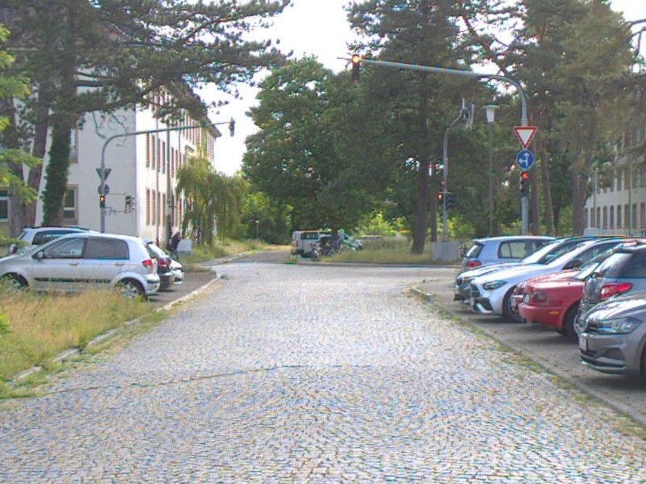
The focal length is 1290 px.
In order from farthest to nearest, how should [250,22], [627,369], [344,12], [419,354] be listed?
[344,12] > [250,22] > [419,354] > [627,369]

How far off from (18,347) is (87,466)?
21.4ft

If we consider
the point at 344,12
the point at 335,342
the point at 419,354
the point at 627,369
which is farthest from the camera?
the point at 344,12

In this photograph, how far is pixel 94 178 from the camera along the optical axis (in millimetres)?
76751

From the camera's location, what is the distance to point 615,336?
1342cm

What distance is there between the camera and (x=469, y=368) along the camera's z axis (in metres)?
15.2

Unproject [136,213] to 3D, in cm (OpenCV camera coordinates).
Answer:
(-1102, -163, 7685)

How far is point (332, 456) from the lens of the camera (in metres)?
8.82

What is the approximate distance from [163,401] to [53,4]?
35522 mm

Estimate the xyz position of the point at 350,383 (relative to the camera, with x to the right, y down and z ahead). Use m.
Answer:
(0.28, 1.38, 13.19)

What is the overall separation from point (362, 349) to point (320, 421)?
690cm

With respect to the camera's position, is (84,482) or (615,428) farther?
(615,428)

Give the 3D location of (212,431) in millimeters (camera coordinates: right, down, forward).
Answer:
(-867, 1420, 10156)

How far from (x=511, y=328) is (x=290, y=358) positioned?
6958 mm

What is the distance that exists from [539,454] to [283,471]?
1986 millimetres

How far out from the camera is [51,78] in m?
46.3

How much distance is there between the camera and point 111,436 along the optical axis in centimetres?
1006

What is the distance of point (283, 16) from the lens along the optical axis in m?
49.8

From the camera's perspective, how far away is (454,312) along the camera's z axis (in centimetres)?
2616

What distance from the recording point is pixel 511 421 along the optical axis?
35.1 ft

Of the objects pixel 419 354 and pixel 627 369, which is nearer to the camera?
pixel 627 369

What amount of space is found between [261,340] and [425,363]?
11.9 ft

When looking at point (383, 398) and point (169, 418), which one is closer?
point (169, 418)
